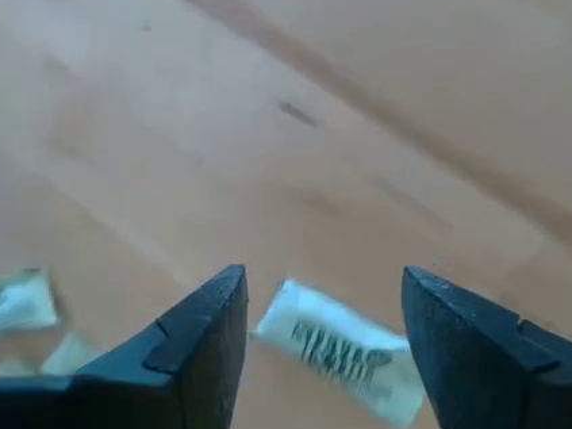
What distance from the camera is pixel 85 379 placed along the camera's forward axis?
0.037 meters

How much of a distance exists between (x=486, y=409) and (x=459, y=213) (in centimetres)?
7.8

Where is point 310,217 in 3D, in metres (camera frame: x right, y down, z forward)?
(0.008, 0.001, 0.150)

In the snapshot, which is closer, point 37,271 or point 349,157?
point 349,157

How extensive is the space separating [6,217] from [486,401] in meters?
0.190

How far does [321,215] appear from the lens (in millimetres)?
149

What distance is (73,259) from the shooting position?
178mm

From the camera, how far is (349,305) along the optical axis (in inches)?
5.94

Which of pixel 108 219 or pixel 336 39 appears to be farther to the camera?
pixel 108 219

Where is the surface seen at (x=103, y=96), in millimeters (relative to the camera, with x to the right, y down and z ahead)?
(-68, -44, 163)

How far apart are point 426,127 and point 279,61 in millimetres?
52

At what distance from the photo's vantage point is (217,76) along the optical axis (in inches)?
5.94

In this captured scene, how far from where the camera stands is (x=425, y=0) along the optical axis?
0.428 feet

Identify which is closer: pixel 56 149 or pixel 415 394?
pixel 415 394

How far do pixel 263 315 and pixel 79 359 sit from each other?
82 mm

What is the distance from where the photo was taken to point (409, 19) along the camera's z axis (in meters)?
0.132

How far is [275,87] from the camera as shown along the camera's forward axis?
0.146 m

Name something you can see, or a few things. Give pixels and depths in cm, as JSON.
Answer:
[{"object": "single sachet", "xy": [338, 352], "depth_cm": 14.8}]
